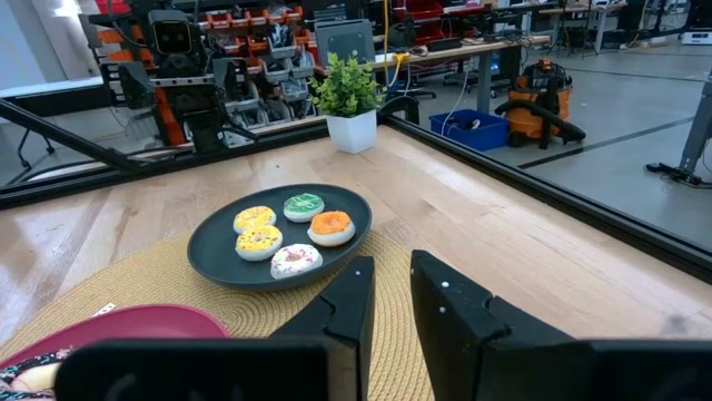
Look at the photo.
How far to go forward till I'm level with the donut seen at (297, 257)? Approximately 20.4 cm
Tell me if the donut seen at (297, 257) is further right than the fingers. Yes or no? No
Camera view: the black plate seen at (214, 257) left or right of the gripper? Left
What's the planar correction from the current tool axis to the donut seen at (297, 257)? 6.7 cm left / 11.3 cm down
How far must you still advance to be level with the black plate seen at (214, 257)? Approximately 23.2 cm
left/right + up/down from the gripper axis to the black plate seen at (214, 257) 15.9 cm left / 12.8 cm down
